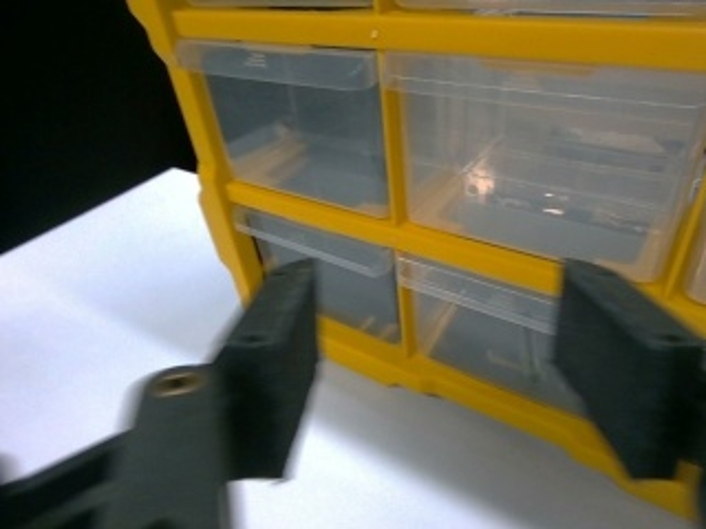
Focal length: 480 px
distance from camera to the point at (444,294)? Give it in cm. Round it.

23 cm.

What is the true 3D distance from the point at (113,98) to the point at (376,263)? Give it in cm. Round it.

89 cm.

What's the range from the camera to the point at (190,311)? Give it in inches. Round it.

16 in.

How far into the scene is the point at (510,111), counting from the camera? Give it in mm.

172 mm.

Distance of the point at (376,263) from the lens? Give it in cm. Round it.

25 cm.

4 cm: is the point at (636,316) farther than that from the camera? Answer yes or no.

Yes.

